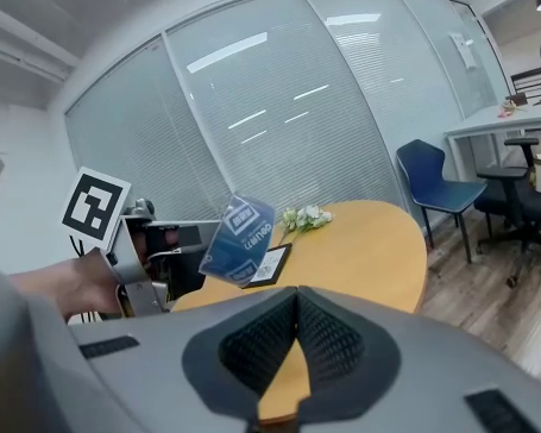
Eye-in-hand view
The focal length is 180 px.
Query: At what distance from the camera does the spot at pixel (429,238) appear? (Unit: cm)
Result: 109.4 cm.
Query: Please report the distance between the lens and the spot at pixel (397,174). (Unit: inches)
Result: 44.0 in.
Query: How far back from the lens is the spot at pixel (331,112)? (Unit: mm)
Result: 1031 mm.
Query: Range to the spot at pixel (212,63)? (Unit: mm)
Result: 952 mm.
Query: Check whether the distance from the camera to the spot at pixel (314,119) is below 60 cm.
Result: No.
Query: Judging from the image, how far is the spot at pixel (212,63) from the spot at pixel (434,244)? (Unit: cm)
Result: 216.4 cm.
